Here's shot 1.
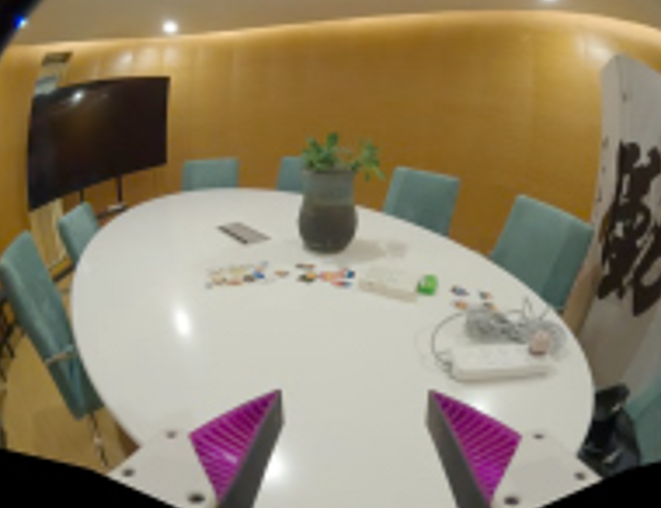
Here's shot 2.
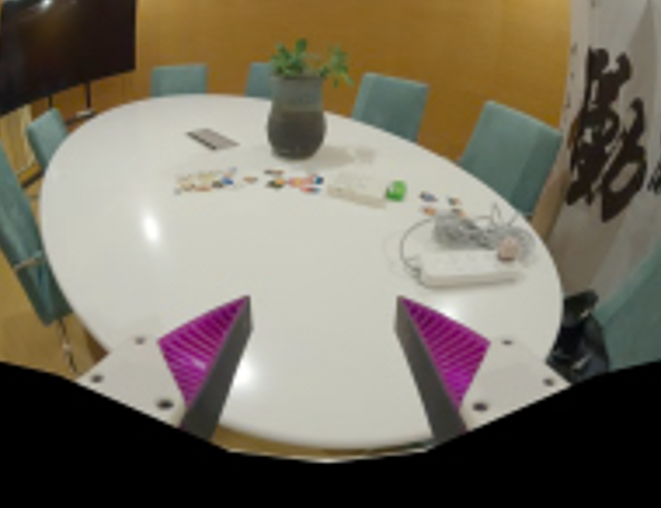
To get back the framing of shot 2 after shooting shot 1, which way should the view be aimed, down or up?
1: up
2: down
2: down
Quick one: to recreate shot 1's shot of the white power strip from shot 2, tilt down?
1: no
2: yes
1: no
